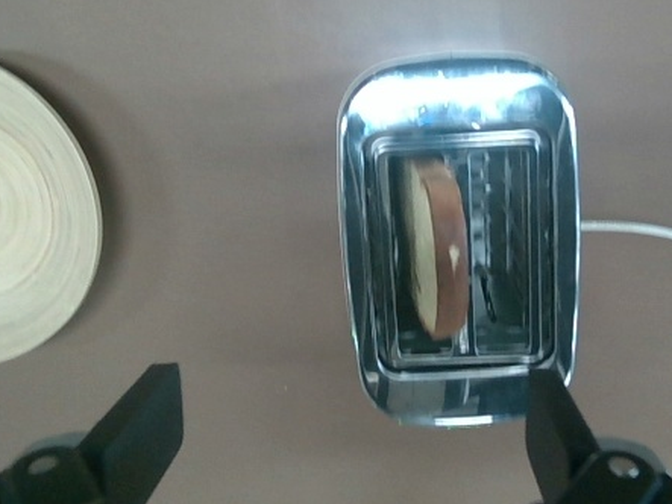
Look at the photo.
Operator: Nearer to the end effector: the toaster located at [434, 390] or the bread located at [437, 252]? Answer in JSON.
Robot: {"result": "bread"}
